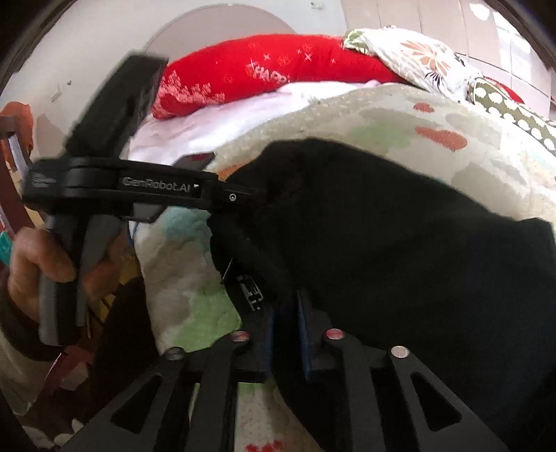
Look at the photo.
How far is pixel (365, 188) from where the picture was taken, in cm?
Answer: 16 cm.
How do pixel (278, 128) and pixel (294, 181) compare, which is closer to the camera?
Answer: Pixel (294, 181).
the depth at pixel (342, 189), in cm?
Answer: 16 cm.
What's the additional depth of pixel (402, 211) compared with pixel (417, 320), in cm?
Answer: 4 cm.
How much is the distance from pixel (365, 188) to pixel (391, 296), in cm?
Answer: 9 cm.
